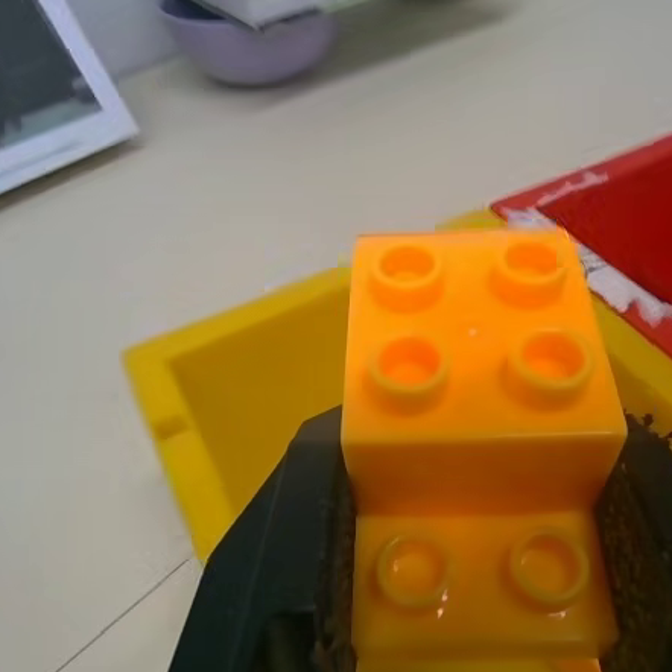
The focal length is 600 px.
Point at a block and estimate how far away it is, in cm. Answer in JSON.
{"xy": [472, 412], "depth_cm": 7.3}
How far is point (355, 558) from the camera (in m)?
0.08
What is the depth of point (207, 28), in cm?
42.3
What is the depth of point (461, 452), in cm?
7.2
